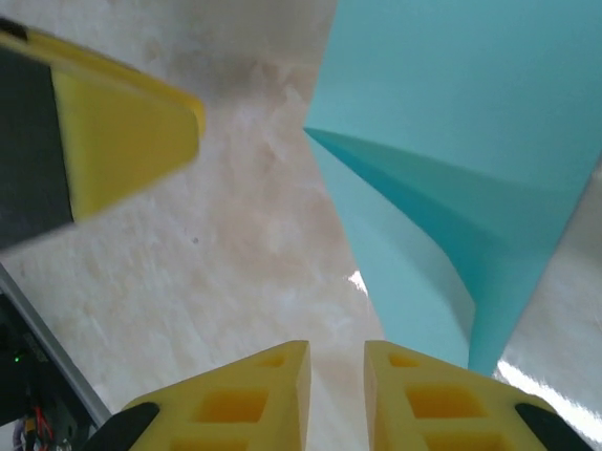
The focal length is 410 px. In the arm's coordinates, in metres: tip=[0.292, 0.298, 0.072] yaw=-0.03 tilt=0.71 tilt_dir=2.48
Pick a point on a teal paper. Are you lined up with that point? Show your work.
Teal paper: pixel (480, 68)
Spot straight below the gripper: (440, 296)
Gap right in the picture ≈ 0.015 m
Gap up in the picture ≈ 0.076 m
Picture right, in the arm's axes = (cos(yaw), sin(yaw)) = (cos(-0.03), sin(-0.03)) = (1.000, -0.030)
Picture up, in the arm's axes = (-sin(yaw), cos(yaw)) = (0.030, 1.000)
Move = gap right * picture right + gap up * picture up = 0.015 * (1.000, -0.030) + 0.076 * (0.030, 1.000) = (0.017, 0.076) m
Goal = tip + move = (0.292, 0.298) + (0.017, 0.076) = (0.309, 0.374) m
Length of the move = sqrt(0.017^2 + 0.076^2) = 0.078 m
Lined up (within 0.02 m)? 0.078 >= 0.02, so no
